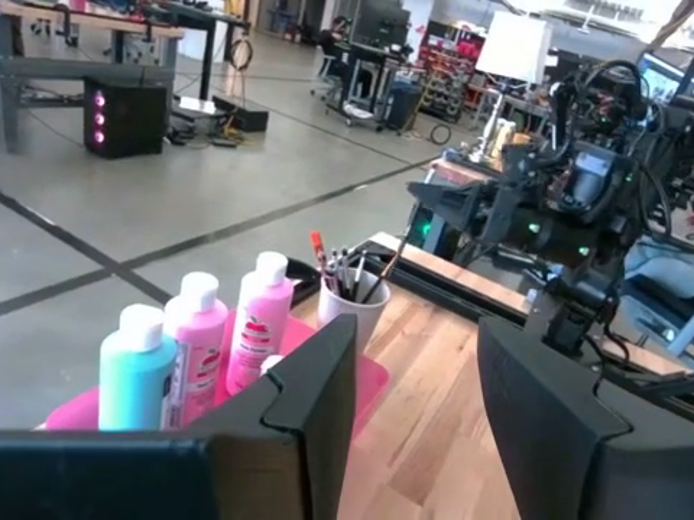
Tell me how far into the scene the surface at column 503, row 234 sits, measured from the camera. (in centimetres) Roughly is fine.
43 cm
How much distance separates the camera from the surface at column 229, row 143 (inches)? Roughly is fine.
169 in
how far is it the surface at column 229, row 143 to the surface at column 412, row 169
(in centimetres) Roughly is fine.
188 cm
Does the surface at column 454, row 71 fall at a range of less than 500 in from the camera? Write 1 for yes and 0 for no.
1
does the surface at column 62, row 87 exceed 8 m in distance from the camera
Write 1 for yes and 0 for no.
0
